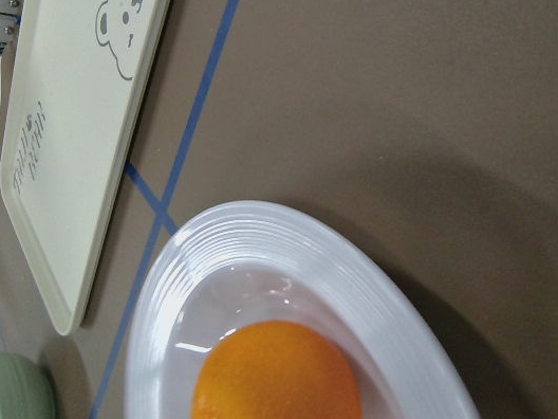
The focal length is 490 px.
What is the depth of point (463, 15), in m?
0.179
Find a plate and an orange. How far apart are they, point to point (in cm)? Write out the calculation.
Plate: pixel (247, 262), depth: about 22.5 cm
Orange: pixel (276, 368), depth: about 18.7 cm
Gap in the image plane: about 3.6 cm
Depth gap = 22.5 - 18.7 = 3.8 cm
Distance = sqrt(gap in the image plane^2 + depth gap^2) = sqrt(3.6^2 + 3.8^2) = 5.2 cm
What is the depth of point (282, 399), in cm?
17.9
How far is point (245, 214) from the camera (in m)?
0.219
